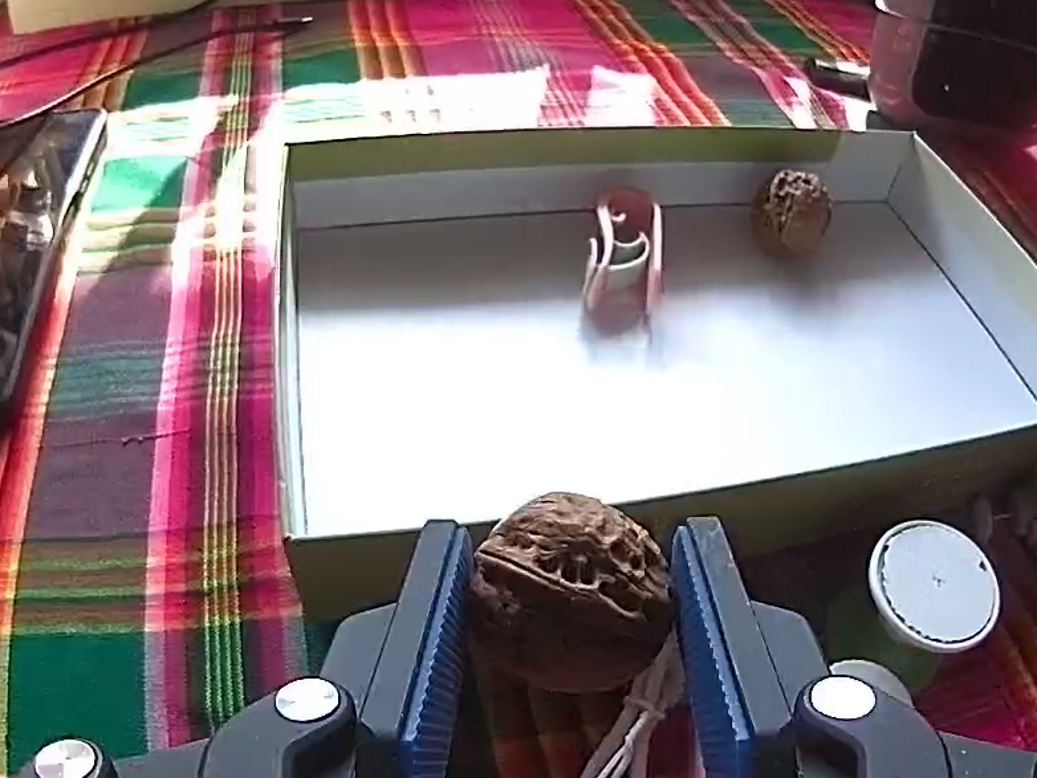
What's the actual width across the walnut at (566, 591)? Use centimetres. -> 2.9 centimetres.
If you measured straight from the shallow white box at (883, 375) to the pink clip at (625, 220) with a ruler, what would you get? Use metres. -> 0.099 metres.
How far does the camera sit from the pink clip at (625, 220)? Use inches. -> 10.5 inches.
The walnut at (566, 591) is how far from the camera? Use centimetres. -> 10.5 centimetres.
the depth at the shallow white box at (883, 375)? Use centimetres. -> 25.2 centimetres.
